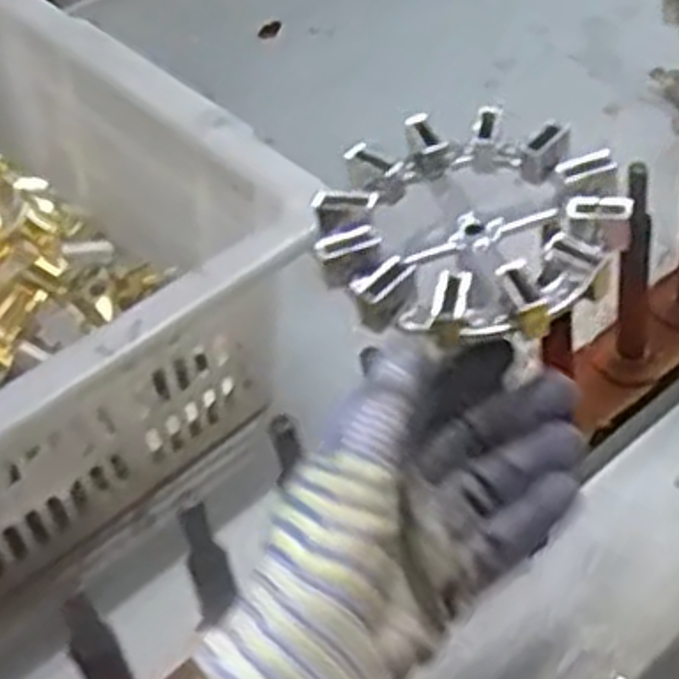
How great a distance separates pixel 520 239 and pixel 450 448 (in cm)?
9.1

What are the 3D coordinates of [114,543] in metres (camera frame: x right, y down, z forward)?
(-0.113, 0.102, 0.622)

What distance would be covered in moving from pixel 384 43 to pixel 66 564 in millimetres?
495

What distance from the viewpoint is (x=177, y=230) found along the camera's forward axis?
2.278 ft

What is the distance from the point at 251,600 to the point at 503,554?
104 mm

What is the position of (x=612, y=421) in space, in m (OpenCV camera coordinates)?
(0.142, 0.043, 0.600)

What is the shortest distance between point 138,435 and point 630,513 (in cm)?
25.4

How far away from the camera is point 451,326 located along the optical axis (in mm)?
436

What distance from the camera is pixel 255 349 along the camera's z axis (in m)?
0.65

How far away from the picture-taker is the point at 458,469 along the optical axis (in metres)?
0.45

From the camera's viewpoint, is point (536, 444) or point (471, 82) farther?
point (471, 82)

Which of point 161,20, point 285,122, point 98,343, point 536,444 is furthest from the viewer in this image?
point 161,20

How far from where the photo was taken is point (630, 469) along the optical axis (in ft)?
1.98

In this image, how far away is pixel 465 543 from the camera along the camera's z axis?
1.427ft

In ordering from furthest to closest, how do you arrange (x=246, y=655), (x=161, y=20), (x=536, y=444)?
(x=161, y=20)
(x=536, y=444)
(x=246, y=655)

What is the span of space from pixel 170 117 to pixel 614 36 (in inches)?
15.14

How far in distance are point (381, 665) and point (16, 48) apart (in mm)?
546

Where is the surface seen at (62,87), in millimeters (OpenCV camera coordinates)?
(-175, -161, 752)

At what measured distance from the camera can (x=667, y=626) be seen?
0.54 m

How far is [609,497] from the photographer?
59.4 cm

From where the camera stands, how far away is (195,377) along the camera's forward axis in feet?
2.05

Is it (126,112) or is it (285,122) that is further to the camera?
(285,122)

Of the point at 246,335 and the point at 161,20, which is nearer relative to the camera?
the point at 246,335
